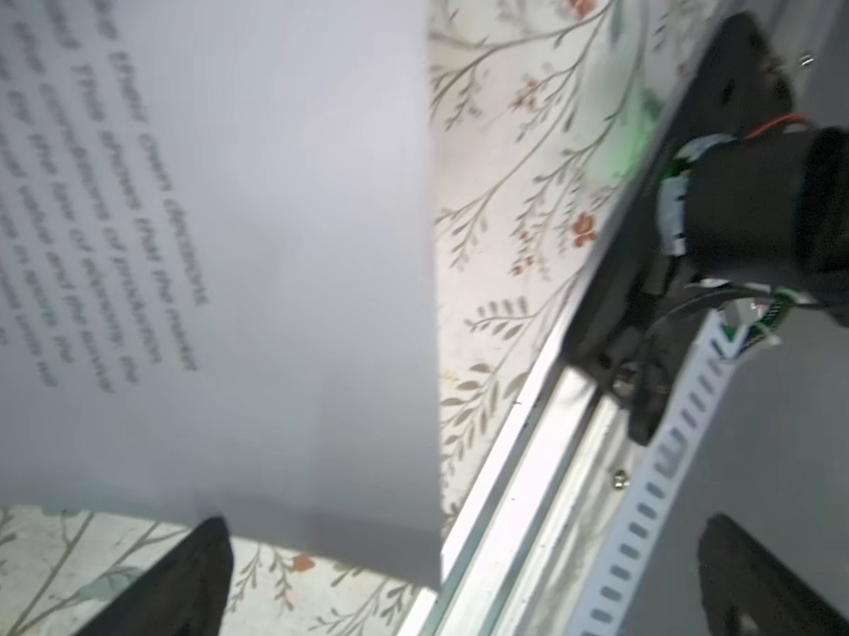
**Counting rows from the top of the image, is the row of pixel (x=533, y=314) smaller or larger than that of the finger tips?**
smaller

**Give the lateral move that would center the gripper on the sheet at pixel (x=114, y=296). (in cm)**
left: 5.3

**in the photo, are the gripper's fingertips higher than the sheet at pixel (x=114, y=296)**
no

